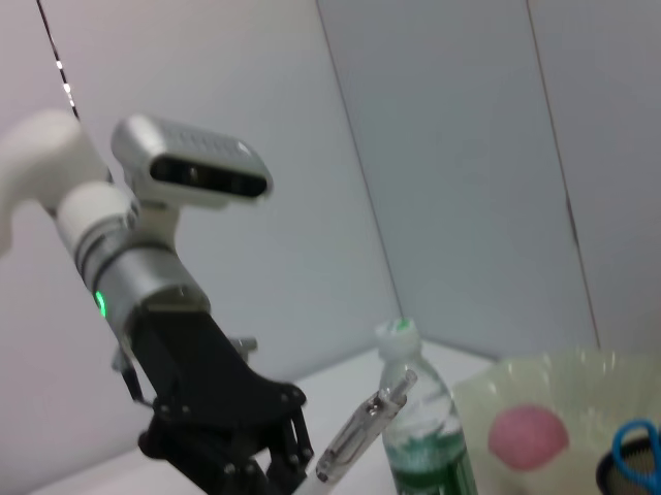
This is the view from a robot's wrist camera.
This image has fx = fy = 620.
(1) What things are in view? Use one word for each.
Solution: Robot, camera, gripper, bottle, bowl, peach, wall
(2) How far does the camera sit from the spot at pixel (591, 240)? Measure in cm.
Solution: about 62.2 cm
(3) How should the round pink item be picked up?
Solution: Grip it gently around its sides so it isn't squashed or dropped.
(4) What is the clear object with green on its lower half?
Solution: A plastic bottle
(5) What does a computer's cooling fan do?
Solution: Moves heat away from components
